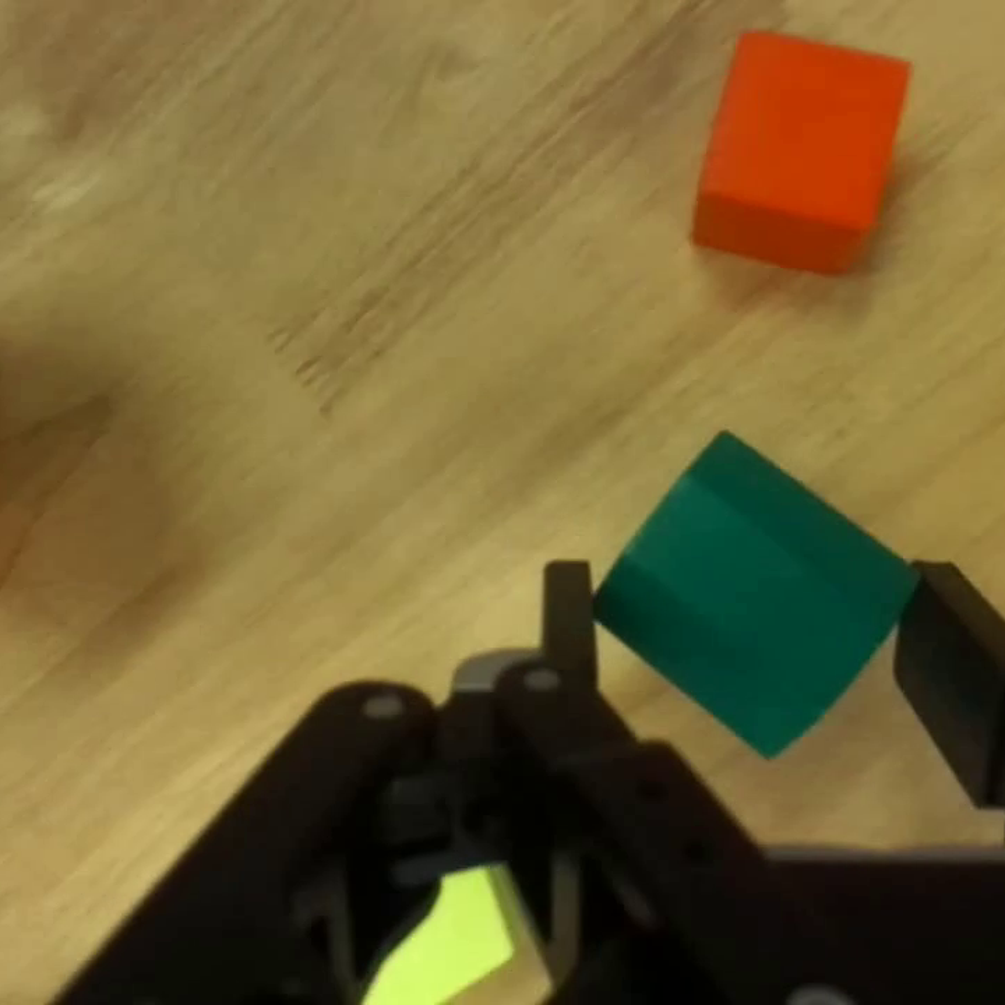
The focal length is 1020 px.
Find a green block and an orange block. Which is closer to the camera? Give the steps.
Green block: pixel (760, 607), depth ≈ 15.9 cm
Orange block: pixel (801, 148), depth ≈ 18.5 cm
Depths: 15.9 < 18.5
Closer to the camera: green block
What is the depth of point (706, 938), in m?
0.075
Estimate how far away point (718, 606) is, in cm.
16.1
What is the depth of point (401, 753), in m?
0.109
